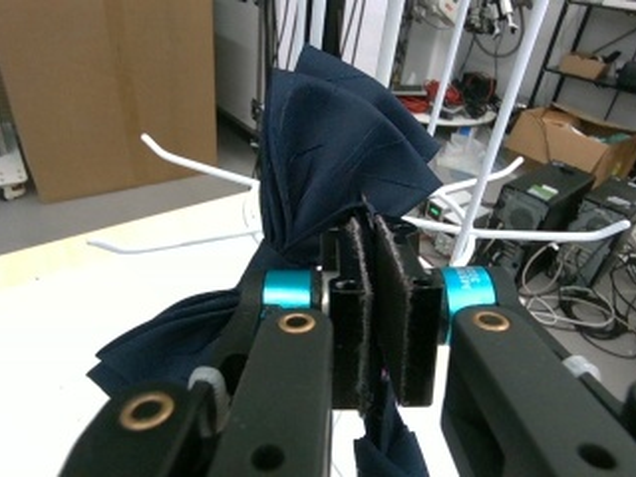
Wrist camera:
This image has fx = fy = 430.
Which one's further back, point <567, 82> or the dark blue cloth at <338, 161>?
point <567, 82>
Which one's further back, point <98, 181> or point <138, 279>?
point <98, 181>
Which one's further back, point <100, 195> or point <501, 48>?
point <501, 48>
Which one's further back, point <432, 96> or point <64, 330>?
point <432, 96>
